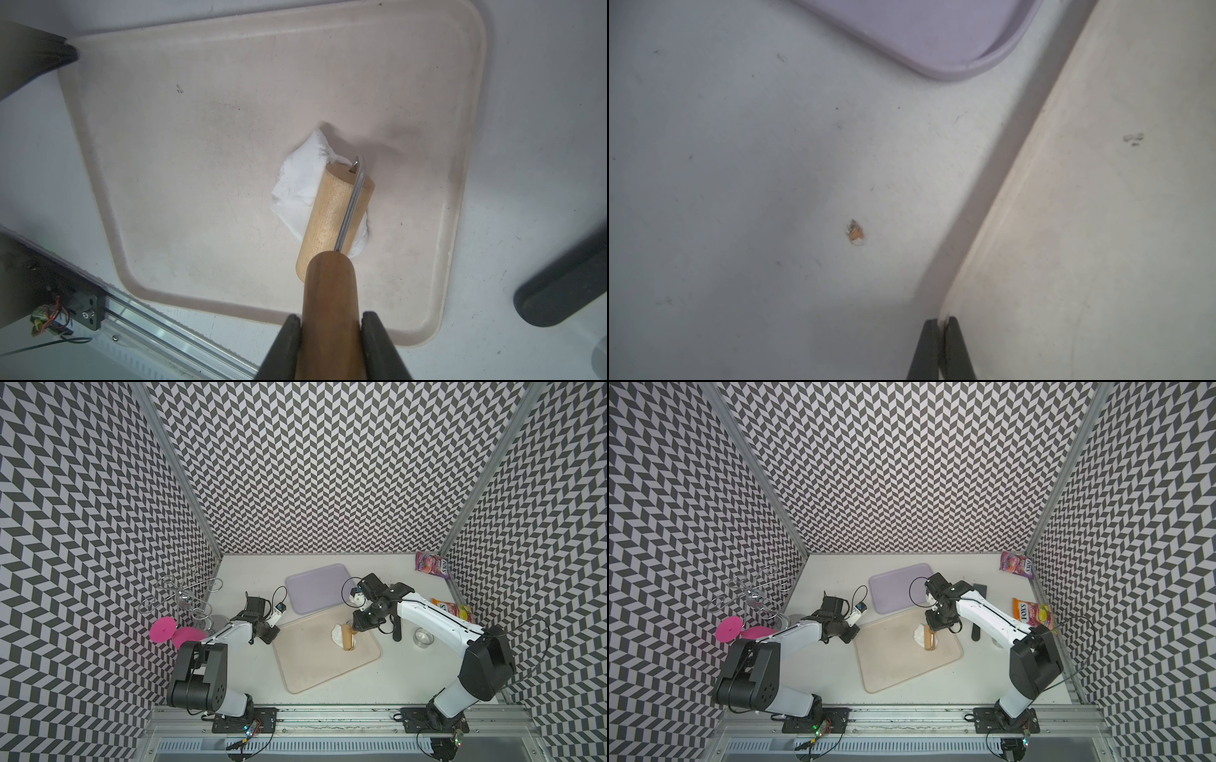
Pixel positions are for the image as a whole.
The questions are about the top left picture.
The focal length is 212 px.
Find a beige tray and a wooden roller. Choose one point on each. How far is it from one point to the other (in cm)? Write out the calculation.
Beige tray: at (197, 164), depth: about 20.9 cm
Wooden roller: at (332, 210), depth: about 15.2 cm
Offset across the image: about 13.4 cm
Depth offset = 20.9 - 15.2 = 5.7 cm
Total distance = sqrt(offset across the image^2 + depth offset^2) = sqrt(13.4^2 + 5.7^2) = 14.6 cm
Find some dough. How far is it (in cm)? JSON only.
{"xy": [297, 184], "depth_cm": 18.4}
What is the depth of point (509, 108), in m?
0.148
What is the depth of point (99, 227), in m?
0.269
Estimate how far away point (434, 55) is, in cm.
14.9
